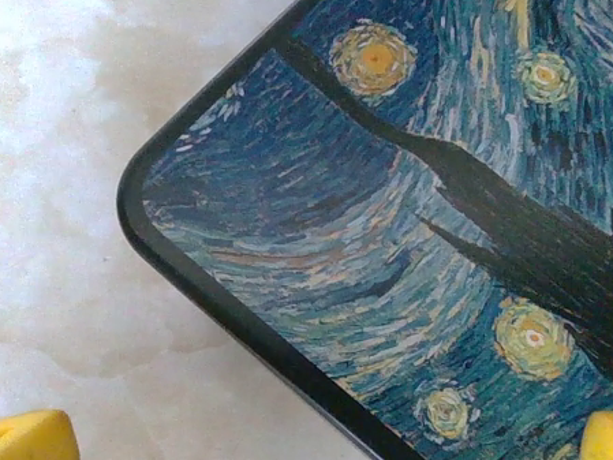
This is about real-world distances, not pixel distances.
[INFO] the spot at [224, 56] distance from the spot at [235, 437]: 13 centimetres
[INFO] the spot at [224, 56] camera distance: 20 centimetres
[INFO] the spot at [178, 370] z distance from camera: 17 centimetres
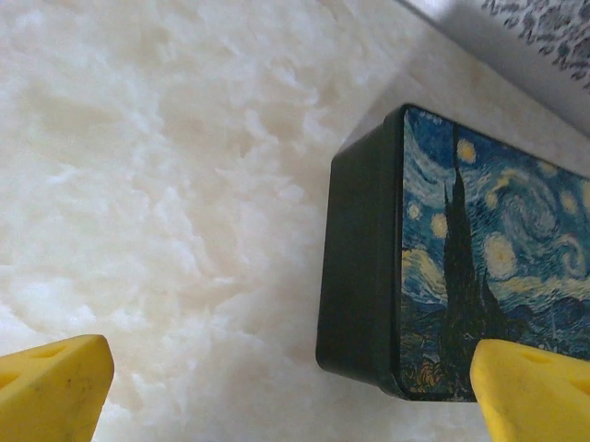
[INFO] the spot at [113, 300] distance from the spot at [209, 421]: 10 centimetres
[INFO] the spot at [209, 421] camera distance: 22 centimetres
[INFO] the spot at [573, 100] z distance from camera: 46 centimetres
